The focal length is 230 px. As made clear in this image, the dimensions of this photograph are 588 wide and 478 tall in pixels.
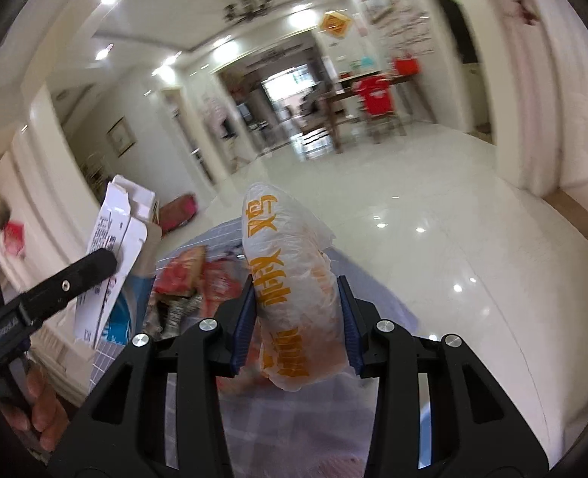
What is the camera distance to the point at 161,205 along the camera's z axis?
3.117m

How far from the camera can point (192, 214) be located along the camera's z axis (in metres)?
3.072

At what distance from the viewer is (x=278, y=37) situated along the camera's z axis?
3062mm

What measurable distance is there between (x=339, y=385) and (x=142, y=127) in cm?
357.5

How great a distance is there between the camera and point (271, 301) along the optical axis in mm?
106

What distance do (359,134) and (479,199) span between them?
2.349 m

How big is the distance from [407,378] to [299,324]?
60mm

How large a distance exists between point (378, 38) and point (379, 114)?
1713 mm

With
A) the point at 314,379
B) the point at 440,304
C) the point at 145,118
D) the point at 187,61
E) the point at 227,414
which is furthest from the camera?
the point at 187,61

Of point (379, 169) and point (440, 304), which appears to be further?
point (379, 169)

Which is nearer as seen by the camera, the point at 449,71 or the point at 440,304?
the point at 440,304

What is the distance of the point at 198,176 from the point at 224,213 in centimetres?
94.5

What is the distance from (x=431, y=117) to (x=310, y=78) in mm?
2920

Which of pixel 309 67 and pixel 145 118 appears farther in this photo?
pixel 309 67

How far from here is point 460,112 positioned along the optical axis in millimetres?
1762

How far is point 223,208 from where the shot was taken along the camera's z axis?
2.852 metres

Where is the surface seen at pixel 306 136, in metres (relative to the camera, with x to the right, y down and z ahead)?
(0.170, -1.435, 3.066)

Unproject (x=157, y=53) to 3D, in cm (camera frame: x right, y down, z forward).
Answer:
(-206.4, -268.2, 216.5)

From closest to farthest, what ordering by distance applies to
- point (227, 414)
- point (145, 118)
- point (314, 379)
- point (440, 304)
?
1. point (314, 379)
2. point (227, 414)
3. point (440, 304)
4. point (145, 118)

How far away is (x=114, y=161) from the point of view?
2669 millimetres

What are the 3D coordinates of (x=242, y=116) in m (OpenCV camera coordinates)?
(-1.085, -2.495, 4.251)

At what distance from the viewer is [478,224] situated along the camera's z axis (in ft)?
3.320

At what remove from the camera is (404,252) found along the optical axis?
1147mm
